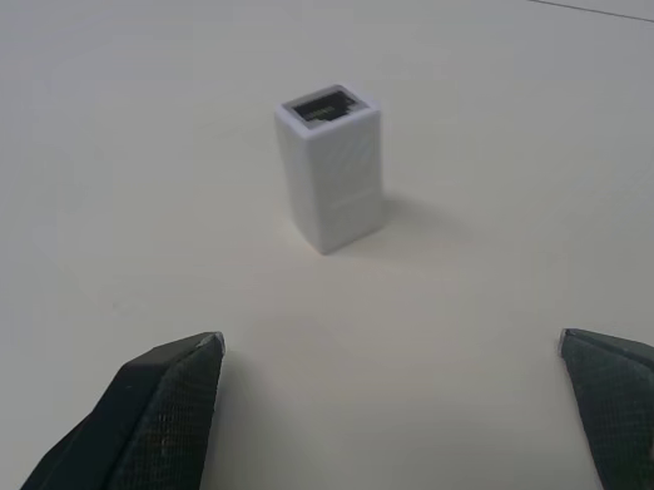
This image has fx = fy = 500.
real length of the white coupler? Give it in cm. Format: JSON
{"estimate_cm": 3.7}
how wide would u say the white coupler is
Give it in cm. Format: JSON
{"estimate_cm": 2.4}
